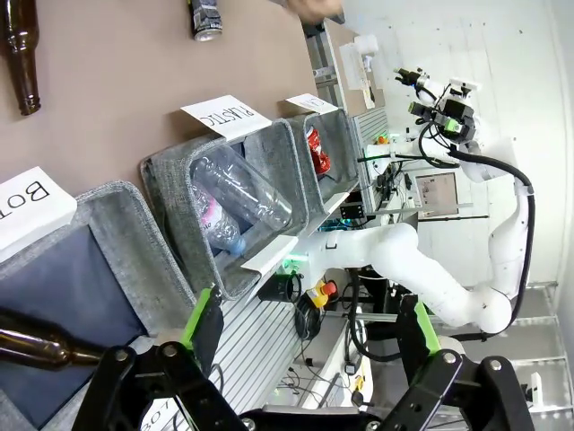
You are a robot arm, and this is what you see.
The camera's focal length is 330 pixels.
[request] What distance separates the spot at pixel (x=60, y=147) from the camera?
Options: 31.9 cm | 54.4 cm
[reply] 31.9 cm
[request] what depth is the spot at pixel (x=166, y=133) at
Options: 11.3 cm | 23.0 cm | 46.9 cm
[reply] 46.9 cm
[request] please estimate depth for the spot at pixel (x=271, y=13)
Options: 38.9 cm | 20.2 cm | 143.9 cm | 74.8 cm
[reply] 74.8 cm
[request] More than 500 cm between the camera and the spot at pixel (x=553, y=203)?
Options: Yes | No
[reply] No
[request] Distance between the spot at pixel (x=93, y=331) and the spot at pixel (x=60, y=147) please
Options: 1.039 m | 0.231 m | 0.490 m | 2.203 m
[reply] 0.231 m
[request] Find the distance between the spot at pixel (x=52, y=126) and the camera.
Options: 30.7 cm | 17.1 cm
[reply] 30.7 cm
